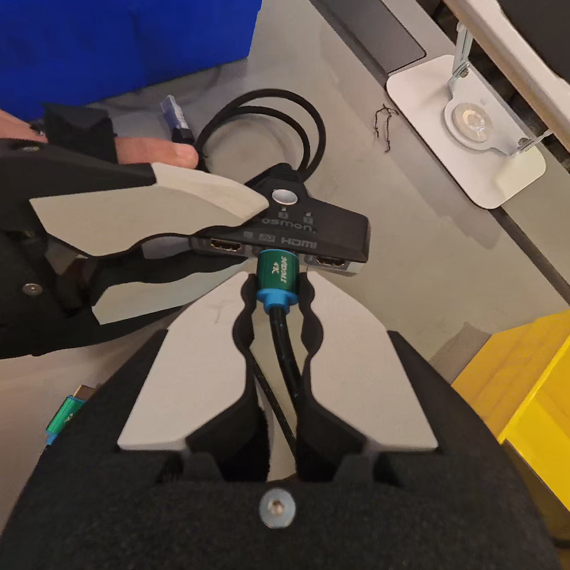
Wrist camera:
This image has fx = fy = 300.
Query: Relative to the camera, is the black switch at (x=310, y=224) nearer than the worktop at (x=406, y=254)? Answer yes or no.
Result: yes
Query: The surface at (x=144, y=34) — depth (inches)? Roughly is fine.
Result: The camera is 11 inches from the surface at (x=144, y=34).
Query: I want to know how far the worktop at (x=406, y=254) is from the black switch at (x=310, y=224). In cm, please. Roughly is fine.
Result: 23 centimeters or so.
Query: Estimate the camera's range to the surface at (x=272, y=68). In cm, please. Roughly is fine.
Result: That's 38 centimeters.
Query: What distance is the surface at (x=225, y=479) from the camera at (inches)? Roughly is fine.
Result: 9 inches or so.
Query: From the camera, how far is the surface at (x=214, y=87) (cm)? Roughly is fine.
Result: I'd say 35 centimeters.
